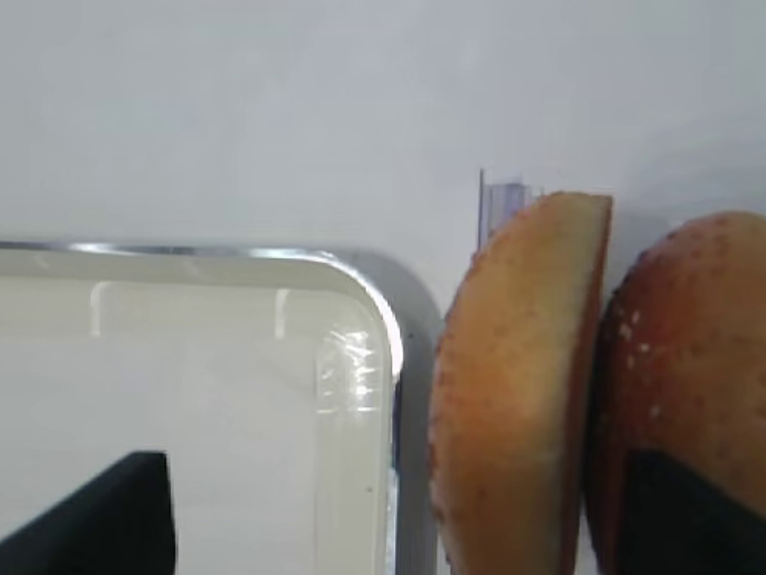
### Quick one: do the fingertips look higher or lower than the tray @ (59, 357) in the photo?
In the photo, the fingertips appear lower than the tray @ (59, 357).

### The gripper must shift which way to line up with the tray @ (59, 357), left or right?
The answer is left.

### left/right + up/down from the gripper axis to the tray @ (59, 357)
Move 11.2 cm left and 2.9 cm down.

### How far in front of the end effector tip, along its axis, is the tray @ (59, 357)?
Around 13.1 cm to go.

